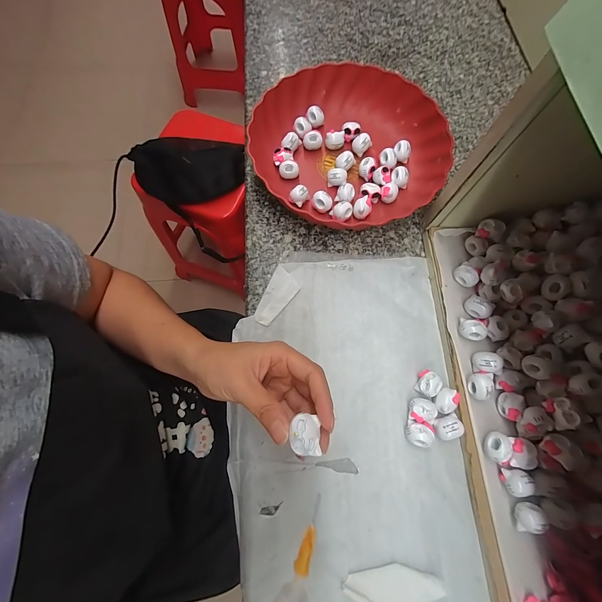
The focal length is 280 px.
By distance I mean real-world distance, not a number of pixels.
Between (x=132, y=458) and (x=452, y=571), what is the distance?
11.38 inches

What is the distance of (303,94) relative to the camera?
38.4 centimetres

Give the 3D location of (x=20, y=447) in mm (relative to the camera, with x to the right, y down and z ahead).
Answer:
(-161, 84, 160)

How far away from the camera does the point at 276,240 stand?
0.348 metres

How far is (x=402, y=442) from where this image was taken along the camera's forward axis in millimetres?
279

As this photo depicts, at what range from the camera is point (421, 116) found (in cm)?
37.4

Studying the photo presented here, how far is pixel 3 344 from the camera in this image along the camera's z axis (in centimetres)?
16.6

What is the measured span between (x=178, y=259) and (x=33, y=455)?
3.044 feet

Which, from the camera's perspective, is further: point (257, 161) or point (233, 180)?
point (233, 180)

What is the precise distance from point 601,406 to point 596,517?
94mm

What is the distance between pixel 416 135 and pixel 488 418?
0.361m

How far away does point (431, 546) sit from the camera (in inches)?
9.87

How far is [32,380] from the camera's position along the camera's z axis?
0.559ft

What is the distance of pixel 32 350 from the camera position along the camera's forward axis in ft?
0.578

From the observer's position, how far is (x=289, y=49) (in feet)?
1.496

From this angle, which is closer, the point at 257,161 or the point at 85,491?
the point at 85,491

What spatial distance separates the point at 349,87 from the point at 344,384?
404 millimetres

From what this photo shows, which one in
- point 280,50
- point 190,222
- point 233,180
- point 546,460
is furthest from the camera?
point 190,222

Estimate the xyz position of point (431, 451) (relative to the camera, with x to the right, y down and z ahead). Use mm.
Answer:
(130, 151, 278)

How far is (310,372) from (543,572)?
26.9 centimetres

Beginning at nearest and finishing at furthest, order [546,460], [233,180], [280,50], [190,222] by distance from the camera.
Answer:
[546,460] → [280,50] → [233,180] → [190,222]

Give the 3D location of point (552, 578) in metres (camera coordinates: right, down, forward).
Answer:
(0.209, 0.231, 0.231)

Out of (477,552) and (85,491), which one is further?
(477,552)
